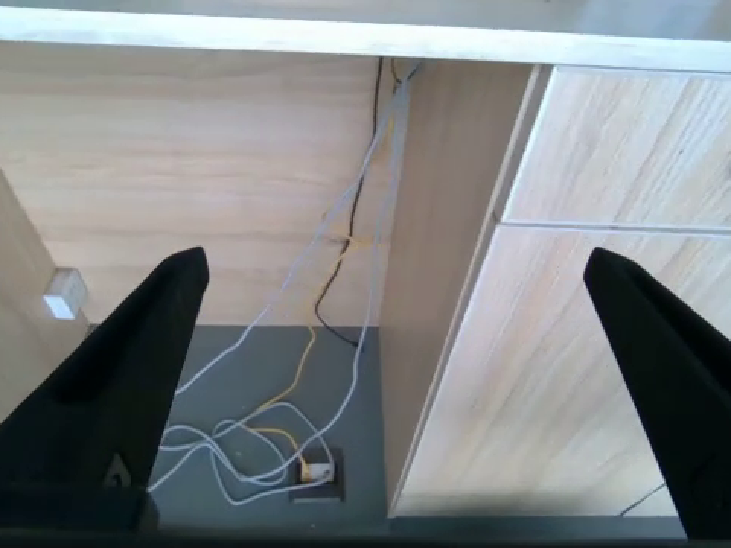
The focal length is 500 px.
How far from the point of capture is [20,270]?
3.336 ft

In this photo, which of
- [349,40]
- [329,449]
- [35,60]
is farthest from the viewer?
[329,449]

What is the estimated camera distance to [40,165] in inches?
37.76

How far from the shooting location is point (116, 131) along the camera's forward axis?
91.3cm

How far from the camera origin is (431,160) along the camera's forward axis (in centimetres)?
66.5

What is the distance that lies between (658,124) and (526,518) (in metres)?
0.807

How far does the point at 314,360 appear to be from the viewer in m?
1.261

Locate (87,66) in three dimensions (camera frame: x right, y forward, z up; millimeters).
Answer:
(-445, 829, 332)

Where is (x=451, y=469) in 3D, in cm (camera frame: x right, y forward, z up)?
(13.4, 78.1, -30.3)

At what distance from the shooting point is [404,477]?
33.10 inches

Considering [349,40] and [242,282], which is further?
[242,282]

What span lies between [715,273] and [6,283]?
44.01 inches

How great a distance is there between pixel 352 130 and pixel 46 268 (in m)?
0.727

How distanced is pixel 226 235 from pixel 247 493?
547mm

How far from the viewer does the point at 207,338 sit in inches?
51.04

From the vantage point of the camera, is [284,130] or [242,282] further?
[242,282]

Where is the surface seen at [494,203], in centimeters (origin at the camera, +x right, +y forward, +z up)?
(10.8, 43.0, 5.8)

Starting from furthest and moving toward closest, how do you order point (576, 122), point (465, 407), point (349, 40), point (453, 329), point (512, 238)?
point (465, 407) → point (453, 329) → point (512, 238) → point (576, 122) → point (349, 40)

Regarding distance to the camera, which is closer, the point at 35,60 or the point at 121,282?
the point at 35,60

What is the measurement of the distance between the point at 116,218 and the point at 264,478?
0.626m

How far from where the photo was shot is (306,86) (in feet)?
2.799

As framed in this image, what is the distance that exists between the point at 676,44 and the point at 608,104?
69mm

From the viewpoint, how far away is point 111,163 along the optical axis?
96.1cm
